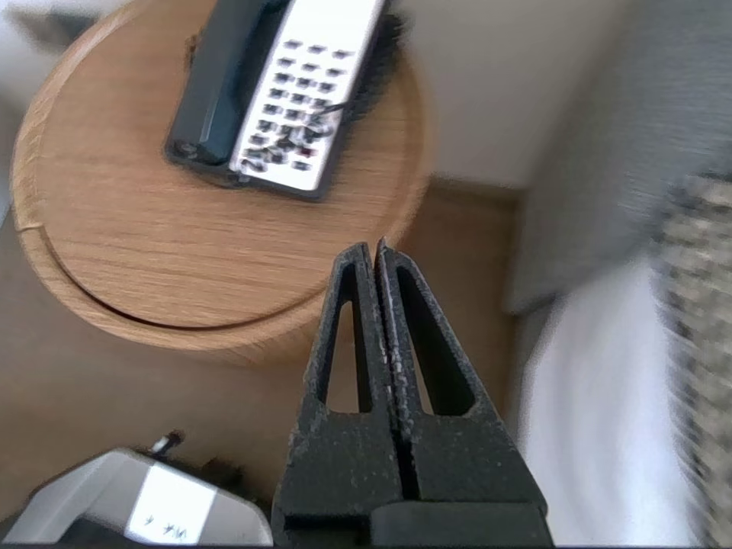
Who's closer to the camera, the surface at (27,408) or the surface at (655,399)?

I'd say the surface at (655,399).

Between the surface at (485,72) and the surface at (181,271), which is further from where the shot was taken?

Probably the surface at (485,72).

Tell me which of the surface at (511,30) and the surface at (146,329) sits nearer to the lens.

The surface at (146,329).

